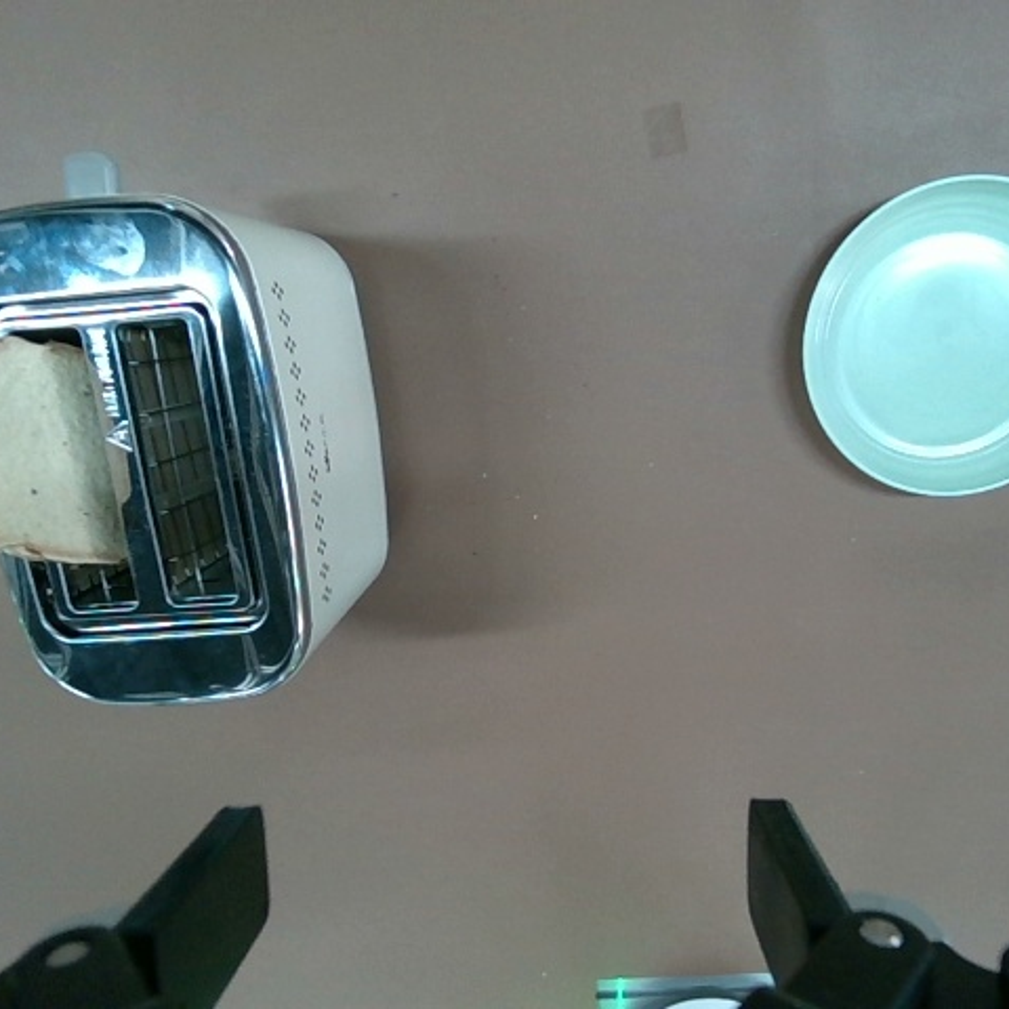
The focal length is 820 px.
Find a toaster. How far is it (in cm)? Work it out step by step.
Location: (213, 324)
Edges: (127, 197), (227, 696)
Apparent size = √((227 − 127)² + (696 − 197)²) = 509 px
Physical size ≈ 24.3 cm
Distance from the camera = focal length × physical size / apparent size = 820 × 24.3 / 509 = 39.1 cm
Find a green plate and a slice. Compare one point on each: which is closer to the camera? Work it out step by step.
Green plate: at (965, 314), depth ≈ 52.8 cm
Slice: at (17, 452), depth ≈ 36.2 cm
Compare the depths: 36.2 < 52.8
Closer: slice
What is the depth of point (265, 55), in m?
0.512
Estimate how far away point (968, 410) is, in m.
0.540
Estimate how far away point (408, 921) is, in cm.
66.7
